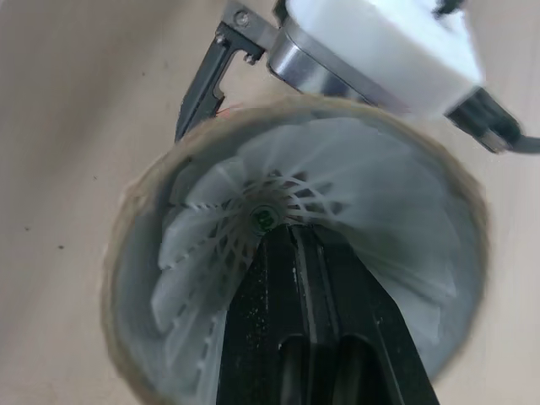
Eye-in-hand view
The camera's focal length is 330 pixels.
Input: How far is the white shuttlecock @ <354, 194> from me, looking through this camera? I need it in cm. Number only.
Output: 9.3
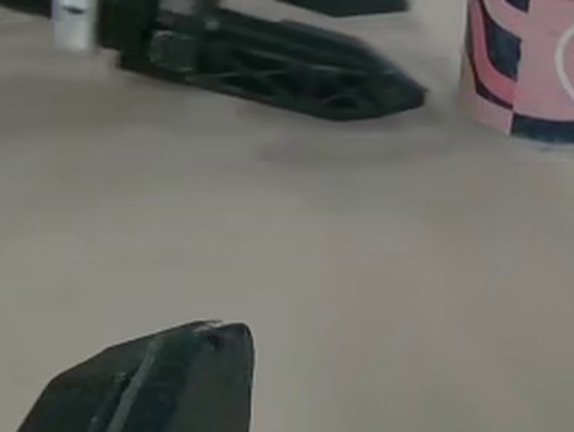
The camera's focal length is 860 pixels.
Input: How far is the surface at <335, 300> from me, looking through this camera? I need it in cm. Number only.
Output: 22.4
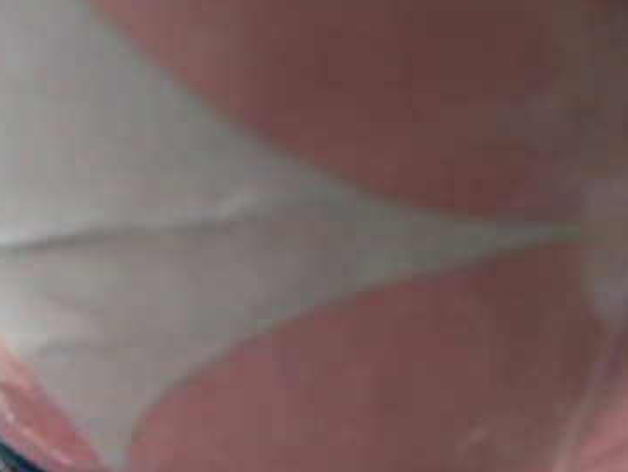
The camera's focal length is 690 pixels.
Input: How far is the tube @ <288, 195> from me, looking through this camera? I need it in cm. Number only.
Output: 4.3
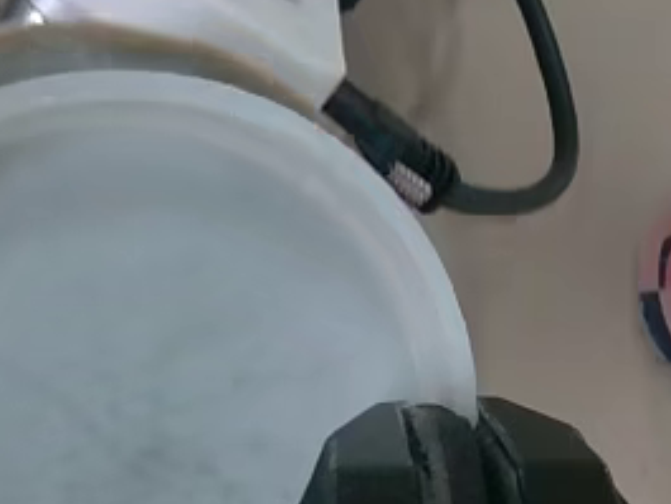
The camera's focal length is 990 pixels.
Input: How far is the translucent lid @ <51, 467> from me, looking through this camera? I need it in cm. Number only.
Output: 10.3
